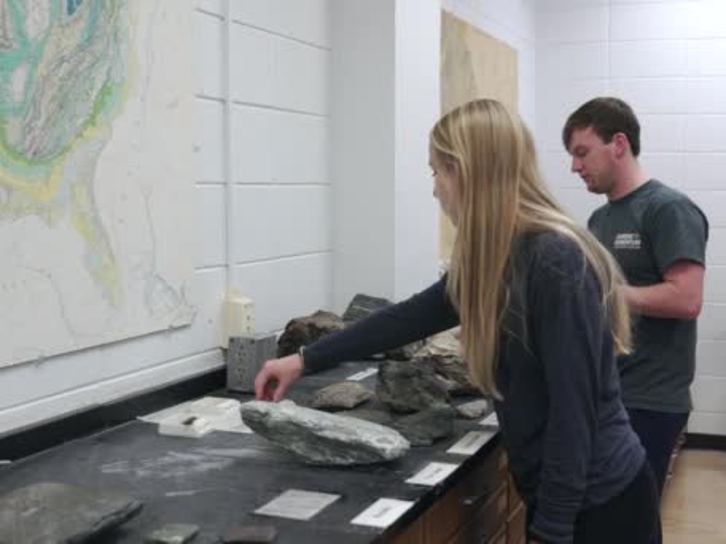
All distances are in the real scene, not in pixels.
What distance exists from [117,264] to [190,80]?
21.6 inches

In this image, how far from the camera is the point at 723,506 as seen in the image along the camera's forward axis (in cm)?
432

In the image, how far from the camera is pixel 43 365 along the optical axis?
6.53 feet

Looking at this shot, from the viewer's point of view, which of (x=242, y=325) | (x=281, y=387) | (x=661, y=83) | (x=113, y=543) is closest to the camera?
(x=113, y=543)

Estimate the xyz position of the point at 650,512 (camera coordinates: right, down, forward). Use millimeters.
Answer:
(539, 452, 1772)

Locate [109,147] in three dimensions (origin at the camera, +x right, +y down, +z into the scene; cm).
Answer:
(-57, -28, 212)

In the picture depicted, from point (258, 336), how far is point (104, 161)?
0.67 meters

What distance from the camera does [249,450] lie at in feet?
6.31

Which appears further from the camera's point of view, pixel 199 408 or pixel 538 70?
pixel 538 70

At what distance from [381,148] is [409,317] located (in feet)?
3.94

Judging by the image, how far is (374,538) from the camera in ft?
4.69

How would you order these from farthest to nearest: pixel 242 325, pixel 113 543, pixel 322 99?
pixel 322 99
pixel 242 325
pixel 113 543

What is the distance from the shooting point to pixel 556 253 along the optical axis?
1.59 m

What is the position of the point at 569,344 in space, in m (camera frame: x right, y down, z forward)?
(0.34, 0.12, 1.56)

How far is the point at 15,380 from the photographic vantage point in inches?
75.4

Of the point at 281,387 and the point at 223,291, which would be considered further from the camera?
the point at 223,291

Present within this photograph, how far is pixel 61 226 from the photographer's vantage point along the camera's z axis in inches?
78.6

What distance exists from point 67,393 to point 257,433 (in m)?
0.45

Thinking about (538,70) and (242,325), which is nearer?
(242,325)

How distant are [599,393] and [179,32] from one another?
1381mm

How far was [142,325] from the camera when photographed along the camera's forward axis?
226cm

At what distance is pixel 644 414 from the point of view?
252 cm

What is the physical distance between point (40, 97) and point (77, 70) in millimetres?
126
